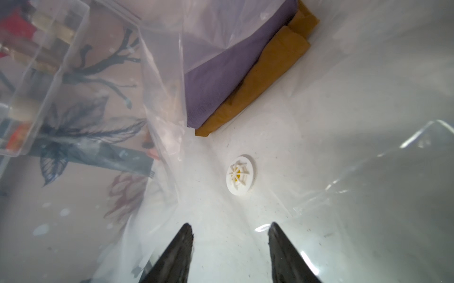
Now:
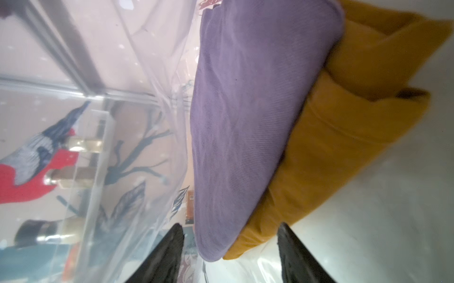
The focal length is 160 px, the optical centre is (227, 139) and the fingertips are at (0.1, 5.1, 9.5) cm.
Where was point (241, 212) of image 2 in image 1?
[226, 90]
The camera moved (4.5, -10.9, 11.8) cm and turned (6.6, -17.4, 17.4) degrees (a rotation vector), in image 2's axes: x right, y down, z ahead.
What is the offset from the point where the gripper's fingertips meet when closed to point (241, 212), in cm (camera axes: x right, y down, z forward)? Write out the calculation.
Same point in image 1: (226, 90)
Lens distortion: small, but non-square pixels can throw off triangulation
Depth ≈ 13.9 cm
Right of the camera ≈ 1.2 cm
Down from the camera ≈ 5.9 cm
Offset = (right, down, depth) - fingertips = (1.2, 5.9, 13.9) - (0.1, 5.1, 9.5) = (1.1, 0.8, 4.4) cm
Between the fingers? no
